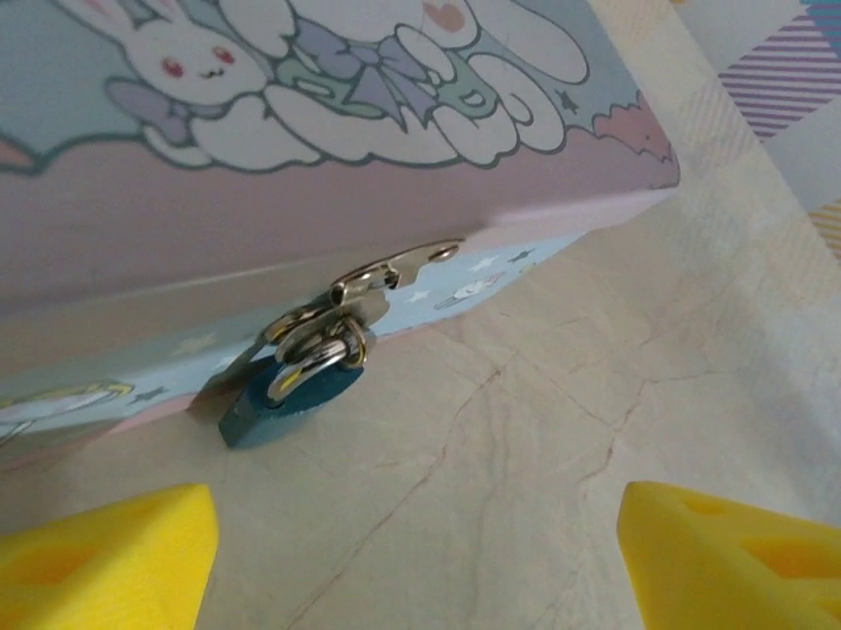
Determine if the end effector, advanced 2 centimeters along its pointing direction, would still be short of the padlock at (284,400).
no
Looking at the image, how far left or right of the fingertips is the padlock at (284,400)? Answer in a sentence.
The left/right gap between the gripper fingers and the padlock at (284,400) measures 2.4 centimeters left.
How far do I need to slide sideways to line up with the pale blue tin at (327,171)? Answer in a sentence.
The left/right gap between the gripper fingers and the pale blue tin at (327,171) measures 1.1 centimeters left.
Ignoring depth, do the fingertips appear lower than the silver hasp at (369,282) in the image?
Yes.
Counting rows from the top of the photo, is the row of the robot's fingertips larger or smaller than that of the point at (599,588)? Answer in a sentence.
The row number is smaller for the robot's fingertips.
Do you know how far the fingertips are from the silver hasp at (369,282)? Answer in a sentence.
The separation between the fingertips and the silver hasp at (369,282) measures 4.4 centimeters.
